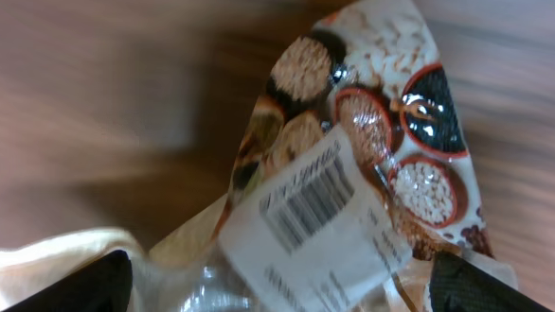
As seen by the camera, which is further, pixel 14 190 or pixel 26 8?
pixel 14 190

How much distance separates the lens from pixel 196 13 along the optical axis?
89 millimetres

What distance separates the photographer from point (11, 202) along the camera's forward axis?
0.551ft

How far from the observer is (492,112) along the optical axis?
8.4cm

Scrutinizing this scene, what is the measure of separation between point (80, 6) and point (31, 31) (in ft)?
0.083

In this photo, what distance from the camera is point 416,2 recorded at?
0.075 meters

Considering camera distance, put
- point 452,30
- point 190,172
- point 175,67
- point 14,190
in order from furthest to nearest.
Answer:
point 14,190 > point 190,172 > point 175,67 > point 452,30

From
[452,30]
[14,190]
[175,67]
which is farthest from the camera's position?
[14,190]

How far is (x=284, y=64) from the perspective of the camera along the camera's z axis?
0.270 ft

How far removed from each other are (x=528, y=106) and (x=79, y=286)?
123 mm

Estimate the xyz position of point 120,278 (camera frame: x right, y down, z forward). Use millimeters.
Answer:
(-46, 36, 90)

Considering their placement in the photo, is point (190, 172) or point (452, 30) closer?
point (452, 30)

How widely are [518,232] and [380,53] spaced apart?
80mm

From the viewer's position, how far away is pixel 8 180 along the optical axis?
15.7 centimetres

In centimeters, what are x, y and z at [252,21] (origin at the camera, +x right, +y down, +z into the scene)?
(-0.7, -3.8, 8.6)

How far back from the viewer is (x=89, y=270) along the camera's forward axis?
78 mm

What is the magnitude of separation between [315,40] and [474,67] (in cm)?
4.2

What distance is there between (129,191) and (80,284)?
6.9 cm

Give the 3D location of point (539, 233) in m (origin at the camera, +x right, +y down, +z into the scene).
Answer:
(0.086, 0.025, 0.100)

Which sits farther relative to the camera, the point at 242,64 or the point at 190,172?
the point at 190,172

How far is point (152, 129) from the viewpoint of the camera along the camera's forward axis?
116 millimetres

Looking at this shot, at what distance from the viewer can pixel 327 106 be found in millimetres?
79

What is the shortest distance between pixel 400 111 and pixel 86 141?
0.122m
